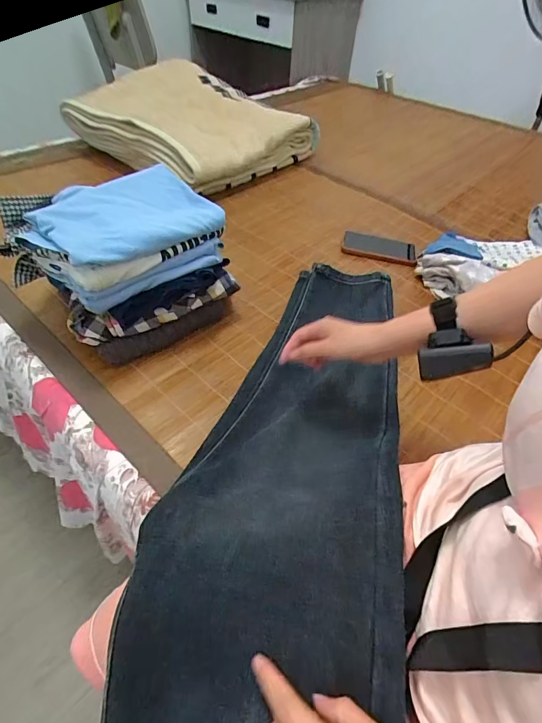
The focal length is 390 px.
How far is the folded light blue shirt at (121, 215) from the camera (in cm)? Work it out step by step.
Edges: (27, 241), (204, 198)
Real size ≈ 26.8 cm
Apparent size = sqrt((204 - 27)^2 + (241 - 198)^2) = 182 px
Distance = focal length * real size / apparent size = 390 * 26.8 / 182 = 57.4 cm
